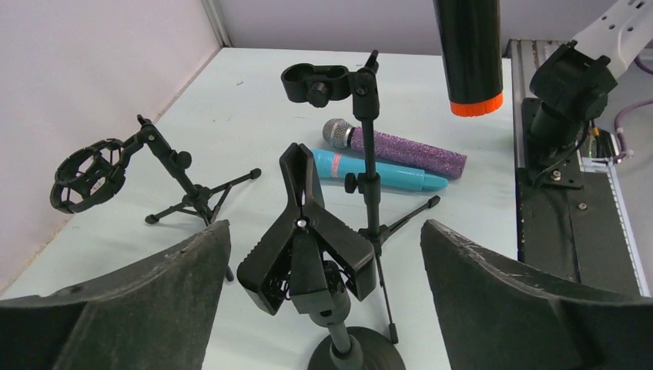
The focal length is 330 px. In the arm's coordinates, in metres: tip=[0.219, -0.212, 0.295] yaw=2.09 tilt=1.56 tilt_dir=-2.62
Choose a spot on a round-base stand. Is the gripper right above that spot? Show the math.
Round-base stand: pixel (377, 352)
Spot straight below the gripper: (325, 227)
Gap right in the picture ≈ 0.012 m
Gap up in the picture ≈ 0.009 m (measured parallel to the ground, though from here the point appears below the landing spot)
Picture right, in the arm's axes = (cos(yaw), sin(yaw)) = (cos(2.09), sin(2.09)) = (-0.496, 0.868)
Picture up, in the arm's axes = (-sin(yaw), cos(yaw)) = (-0.868, -0.496)
Move = gap right × picture right + gap up × picture up = 0.012 × (-0.496, 0.868) + 0.009 × (-0.868, -0.496) = (-0.014, 0.006) m
Target = tip + move = (0.219, -0.212) + (-0.014, 0.006) = (0.205, -0.206) m
Distance to move = √((-0.014)² + 0.006²) = 0.015 m
Lined up (within 0.02 m)? 0.015 < 0.02, so yes
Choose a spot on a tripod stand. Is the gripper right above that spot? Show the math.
Tripod stand: pixel (316, 84)
Spot straight below the gripper: (325, 227)
Gap right in the picture ≈ -0.012 m
Gap up in the picture ≈ 0.139 m
Picture right, in the arm's axes = (cos(yaw), sin(yaw)) = (cos(2.09), sin(2.09)) = (-0.496, 0.868)
Picture up, in the arm's axes = (-sin(yaw), cos(yaw)) = (-0.868, -0.496)
Move = gap right × picture right + gap up × picture up = -0.012 × (-0.496, 0.868) + 0.139 × (-0.868, -0.496) = (-0.115, -0.079) m
Target = tip + move = (0.219, -0.212) + (-0.115, -0.079) = (0.104, -0.291) m
Distance to move = √((-0.115)² + (-0.079)²) = 0.140 m
Lined up (within 0.02 m)? 0.140 ≥ 0.02, so no
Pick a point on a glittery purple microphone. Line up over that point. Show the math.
Glittery purple microphone: pixel (397, 149)
Spot straight below the gripper: (325, 227)
Gap right in the picture ≈ 0.071 m
Gap up in the picture ≈ 0.297 m
Picture right, in the arm's axes = (cos(yaw), sin(yaw)) = (cos(2.09), sin(2.09)) = (-0.496, 0.868)
Picture up, in the arm's axes = (-sin(yaw), cos(yaw)) = (-0.868, -0.496)
Move = gap right × picture right + gap up × picture up = 0.071 × (-0.496, 0.868) + 0.297 × (-0.868, -0.496) = (-0.293, -0.086) m
Target = tip + move = (0.219, -0.212) + (-0.293, -0.086) = (-0.074, -0.298) m
Distance to move = √((-0.293)² + (-0.086)²) = 0.305 m
Lined up before moving (within 0.02 m)? 0.305 ≥ 0.02, so no
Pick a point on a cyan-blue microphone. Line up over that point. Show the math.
Cyan-blue microphone: pixel (402, 177)
Spot straight below the gripper: (325, 227)
Gap right in the picture ≈ 0.071 m
Gap up in the picture ≈ 0.243 m
Picture right, in the arm's axes = (cos(yaw), sin(yaw)) = (cos(2.09), sin(2.09)) = (-0.496, 0.868)
Picture up, in the arm's axes = (-sin(yaw), cos(yaw)) = (-0.868, -0.496)
Move = gap right × picture right + gap up × picture up = 0.071 × (-0.496, 0.868) + 0.243 × (-0.868, -0.496) = (-0.246, -0.059) m
Target = tip + move = (0.219, -0.212) + (-0.246, -0.059) = (-0.027, -0.271) m
Distance to move = √((-0.246)² + (-0.059)²) = 0.253 m
Lined up before moving (within 0.02 m)? 0.253 ≥ 0.02, so no
